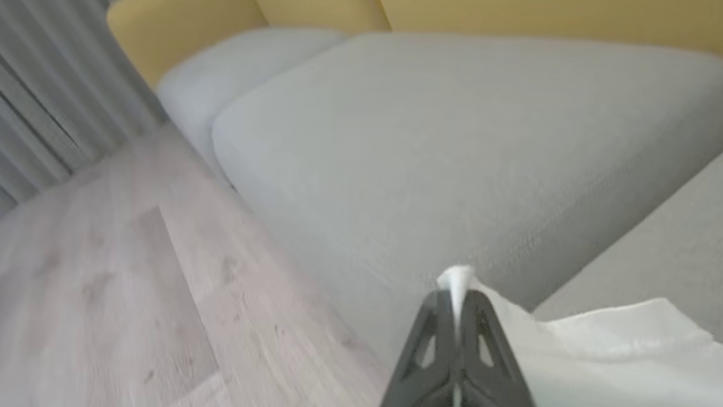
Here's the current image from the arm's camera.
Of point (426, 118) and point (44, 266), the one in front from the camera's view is point (426, 118).
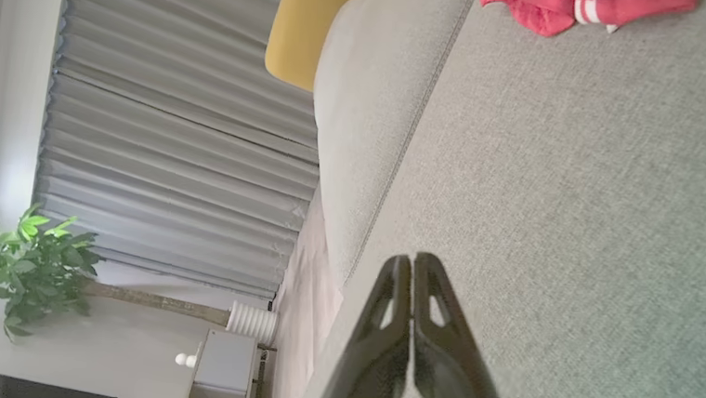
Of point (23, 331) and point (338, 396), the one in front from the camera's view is point (338, 396).
